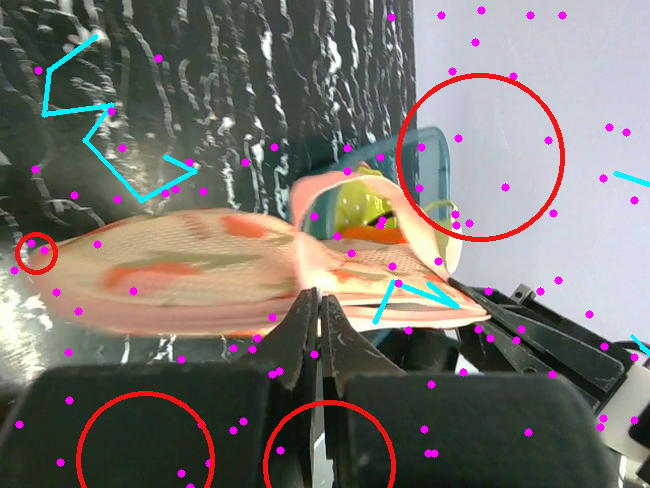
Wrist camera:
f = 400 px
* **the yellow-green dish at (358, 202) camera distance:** 55.4 centimetres
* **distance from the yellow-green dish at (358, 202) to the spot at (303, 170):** 10.7 centimetres
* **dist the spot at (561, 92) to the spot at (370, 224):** 40.3 centimetres
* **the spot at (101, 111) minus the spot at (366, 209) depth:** -28.9 centimetres
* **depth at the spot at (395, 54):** 63.7 centimetres
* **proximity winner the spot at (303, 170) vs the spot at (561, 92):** the spot at (303, 170)
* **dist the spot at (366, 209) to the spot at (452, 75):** 34.1 centimetres
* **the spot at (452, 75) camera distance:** 71.5 centimetres
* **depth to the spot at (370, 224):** 54.2 centimetres
